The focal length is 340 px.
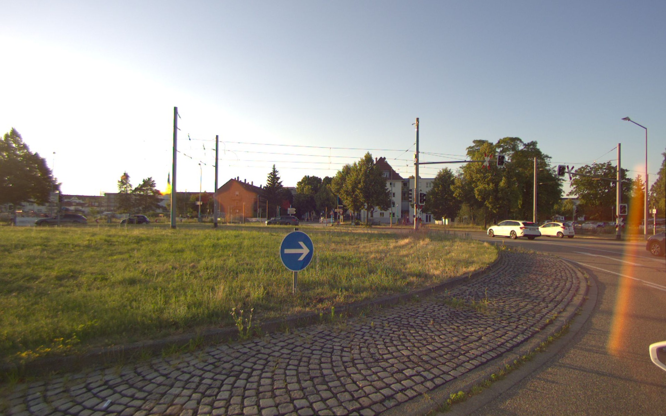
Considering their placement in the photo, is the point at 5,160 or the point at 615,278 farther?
the point at 5,160

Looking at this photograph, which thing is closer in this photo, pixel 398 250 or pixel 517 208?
pixel 398 250

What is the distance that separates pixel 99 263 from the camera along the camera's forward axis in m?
7.00

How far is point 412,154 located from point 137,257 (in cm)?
2176

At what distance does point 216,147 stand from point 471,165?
105ft

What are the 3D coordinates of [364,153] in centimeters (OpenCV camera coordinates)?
(506, -962, 5934)

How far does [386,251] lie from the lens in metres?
10.6

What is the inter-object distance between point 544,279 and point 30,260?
11.0 metres

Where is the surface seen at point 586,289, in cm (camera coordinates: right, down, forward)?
(505, 153, 689)

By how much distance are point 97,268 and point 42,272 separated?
32.1 inches

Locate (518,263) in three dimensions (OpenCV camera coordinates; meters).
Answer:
(5.22, 1.46, 9.72)

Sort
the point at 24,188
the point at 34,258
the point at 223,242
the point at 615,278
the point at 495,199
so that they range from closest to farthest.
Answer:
the point at 34,258
the point at 615,278
the point at 223,242
the point at 495,199
the point at 24,188

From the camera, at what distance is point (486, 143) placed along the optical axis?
4625 cm

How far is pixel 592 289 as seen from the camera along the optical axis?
22.4 ft

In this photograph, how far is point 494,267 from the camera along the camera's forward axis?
29.0ft

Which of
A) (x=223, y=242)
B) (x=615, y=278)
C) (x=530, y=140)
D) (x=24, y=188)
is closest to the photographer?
(x=615, y=278)

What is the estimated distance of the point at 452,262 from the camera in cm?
890

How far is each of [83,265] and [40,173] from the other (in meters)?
67.3

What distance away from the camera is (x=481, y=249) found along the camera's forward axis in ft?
40.4

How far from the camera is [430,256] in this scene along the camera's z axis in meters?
9.95

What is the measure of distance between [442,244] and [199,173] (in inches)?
2197

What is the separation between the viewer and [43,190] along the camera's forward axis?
190 feet
